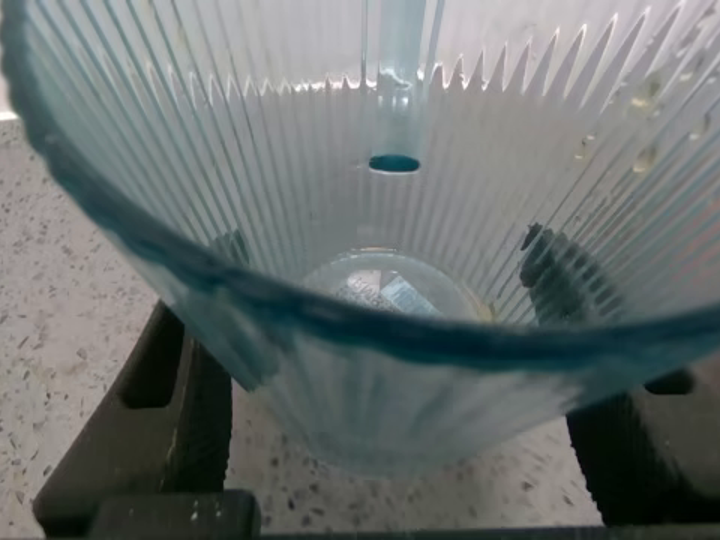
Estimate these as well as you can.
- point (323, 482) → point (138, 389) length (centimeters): 9.9
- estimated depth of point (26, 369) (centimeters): 18.0
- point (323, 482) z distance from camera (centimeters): 15.8
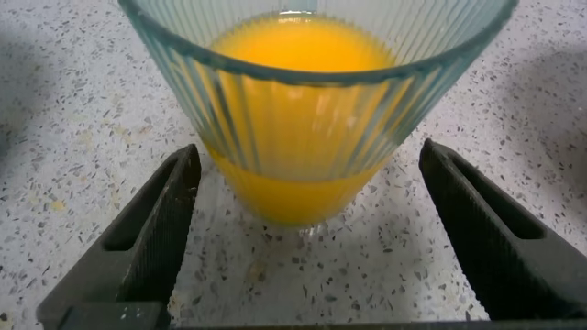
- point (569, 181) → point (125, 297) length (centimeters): 20.4
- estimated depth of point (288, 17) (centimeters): 12.0
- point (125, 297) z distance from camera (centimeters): 6.4
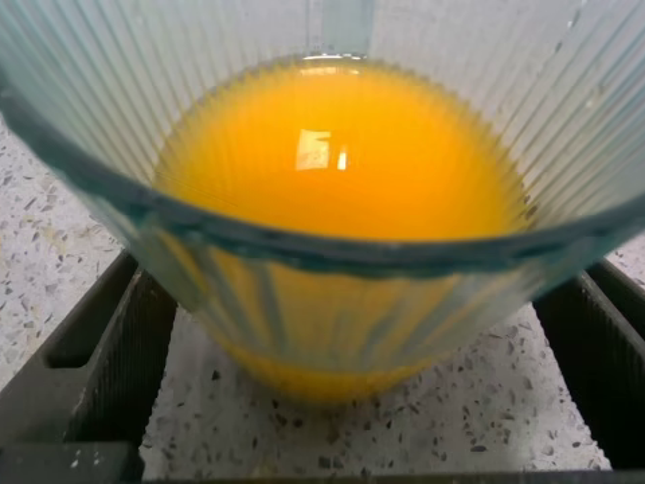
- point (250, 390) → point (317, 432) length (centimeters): 2.2
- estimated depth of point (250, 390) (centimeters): 12.5
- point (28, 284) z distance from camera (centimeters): 14.0
